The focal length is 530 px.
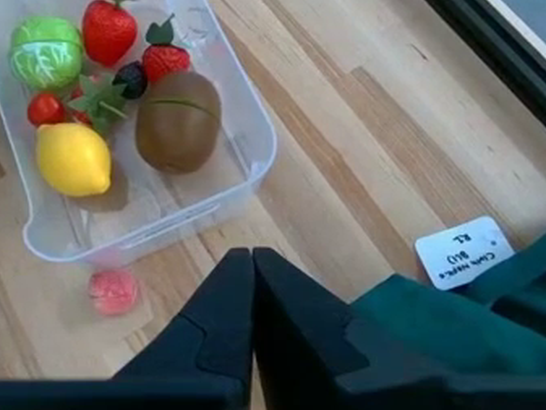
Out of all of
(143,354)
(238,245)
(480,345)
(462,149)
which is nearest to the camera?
(143,354)

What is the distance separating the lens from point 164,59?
1.127 feet

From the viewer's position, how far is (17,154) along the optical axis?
338 mm

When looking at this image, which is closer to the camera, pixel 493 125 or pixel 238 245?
pixel 238 245

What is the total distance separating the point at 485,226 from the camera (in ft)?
1.218

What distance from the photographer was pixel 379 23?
1.354ft

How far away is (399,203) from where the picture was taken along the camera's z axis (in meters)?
0.373

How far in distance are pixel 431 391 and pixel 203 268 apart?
314 millimetres

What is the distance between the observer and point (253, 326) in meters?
0.078

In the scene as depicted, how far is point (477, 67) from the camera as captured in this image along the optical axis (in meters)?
0.411

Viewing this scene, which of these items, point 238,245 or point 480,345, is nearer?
point 480,345

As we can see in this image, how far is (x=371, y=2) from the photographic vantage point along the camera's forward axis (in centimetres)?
41.6

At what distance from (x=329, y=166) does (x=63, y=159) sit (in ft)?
0.593

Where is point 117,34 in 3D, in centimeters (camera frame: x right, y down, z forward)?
(-10.9, -11.9, 34.9)

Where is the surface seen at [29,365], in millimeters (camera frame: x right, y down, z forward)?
(-158, 105, 325)

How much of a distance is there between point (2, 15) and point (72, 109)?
127mm

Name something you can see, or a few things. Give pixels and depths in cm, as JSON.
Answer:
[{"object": "green ball", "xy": [46, 52], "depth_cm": 32.9}, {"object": "kiwi", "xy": [175, 119], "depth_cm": 30.8}, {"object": "lemon", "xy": [75, 158], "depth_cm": 30.8}]
